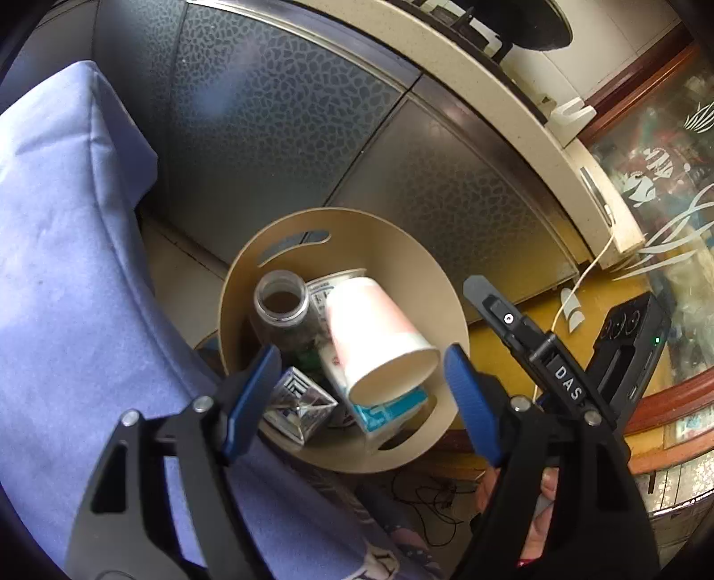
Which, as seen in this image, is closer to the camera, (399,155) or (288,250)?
(288,250)

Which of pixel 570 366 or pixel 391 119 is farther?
pixel 391 119

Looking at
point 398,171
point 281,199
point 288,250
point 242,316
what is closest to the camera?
point 242,316

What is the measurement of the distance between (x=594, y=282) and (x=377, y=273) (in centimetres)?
37.6

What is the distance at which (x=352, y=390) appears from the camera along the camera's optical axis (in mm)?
163

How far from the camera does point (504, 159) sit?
0.888 feet

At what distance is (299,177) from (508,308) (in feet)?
1.166

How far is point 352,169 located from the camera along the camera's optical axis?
1.170 feet

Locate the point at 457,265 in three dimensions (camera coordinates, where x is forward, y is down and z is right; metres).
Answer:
(0.427, -0.029, 0.156)

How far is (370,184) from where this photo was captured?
1.209ft

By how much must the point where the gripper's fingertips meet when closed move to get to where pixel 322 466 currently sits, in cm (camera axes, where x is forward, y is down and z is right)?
(1.0, 7.7, -2.3)

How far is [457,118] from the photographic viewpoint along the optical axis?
257 mm

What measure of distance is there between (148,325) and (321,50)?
0.324 m

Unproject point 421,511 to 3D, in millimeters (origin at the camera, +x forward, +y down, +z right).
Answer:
(772, 879, 232)

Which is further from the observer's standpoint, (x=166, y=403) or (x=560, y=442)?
(x=166, y=403)

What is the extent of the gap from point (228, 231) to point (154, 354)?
54.7 cm

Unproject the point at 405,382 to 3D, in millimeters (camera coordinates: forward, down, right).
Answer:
(188, 71, 32)

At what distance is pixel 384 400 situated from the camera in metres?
0.189

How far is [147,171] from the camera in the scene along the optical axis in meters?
0.304

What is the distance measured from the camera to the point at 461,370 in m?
0.099

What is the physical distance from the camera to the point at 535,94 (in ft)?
1.593

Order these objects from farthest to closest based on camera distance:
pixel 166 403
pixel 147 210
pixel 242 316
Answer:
pixel 147 210
pixel 242 316
pixel 166 403

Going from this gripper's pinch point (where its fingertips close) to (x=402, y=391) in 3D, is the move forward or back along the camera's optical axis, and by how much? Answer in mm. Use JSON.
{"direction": "forward", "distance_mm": 63}

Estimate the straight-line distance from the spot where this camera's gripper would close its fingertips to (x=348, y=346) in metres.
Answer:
0.048

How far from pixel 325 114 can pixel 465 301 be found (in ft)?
1.291

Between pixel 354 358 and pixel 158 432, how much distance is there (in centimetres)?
12.5

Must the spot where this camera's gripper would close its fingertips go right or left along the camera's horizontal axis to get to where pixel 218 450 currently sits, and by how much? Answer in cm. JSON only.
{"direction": "left", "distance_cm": 4.1}
